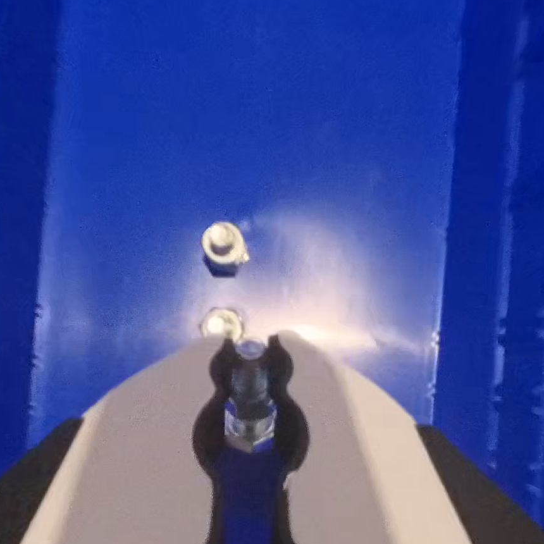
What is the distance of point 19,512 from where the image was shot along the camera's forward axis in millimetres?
68

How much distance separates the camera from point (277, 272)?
23.6 cm

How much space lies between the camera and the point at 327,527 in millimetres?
68

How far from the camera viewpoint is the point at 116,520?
0.068 metres

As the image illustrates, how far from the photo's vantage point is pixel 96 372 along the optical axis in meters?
0.226

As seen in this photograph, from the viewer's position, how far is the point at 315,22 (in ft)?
0.859

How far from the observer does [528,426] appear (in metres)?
0.157

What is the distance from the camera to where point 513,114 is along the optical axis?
0.202 meters
